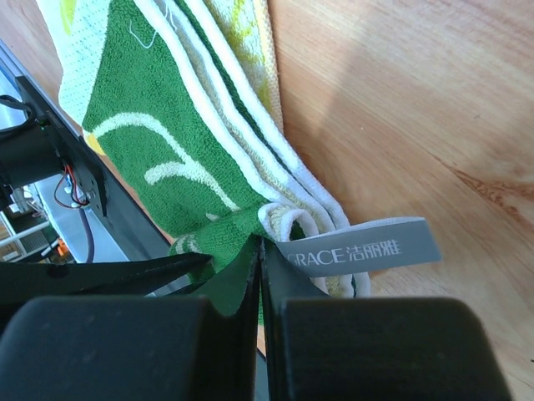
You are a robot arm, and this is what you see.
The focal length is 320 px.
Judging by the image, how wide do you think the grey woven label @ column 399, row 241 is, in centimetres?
about 1.4 centimetres
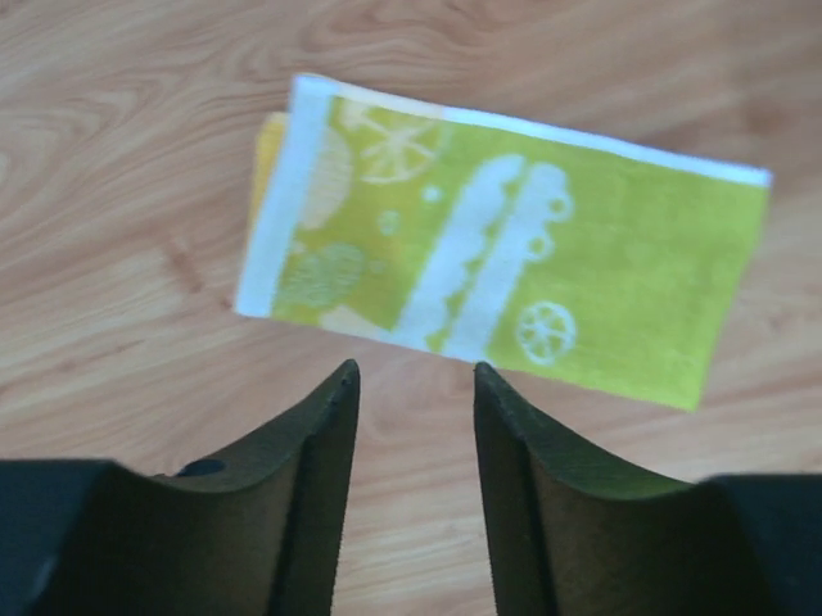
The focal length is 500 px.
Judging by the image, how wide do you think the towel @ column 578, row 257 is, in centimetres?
about 12.2 centimetres
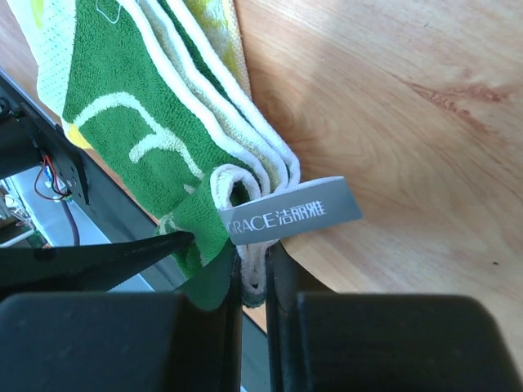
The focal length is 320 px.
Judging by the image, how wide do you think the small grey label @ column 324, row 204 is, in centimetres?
about 1.5 centimetres
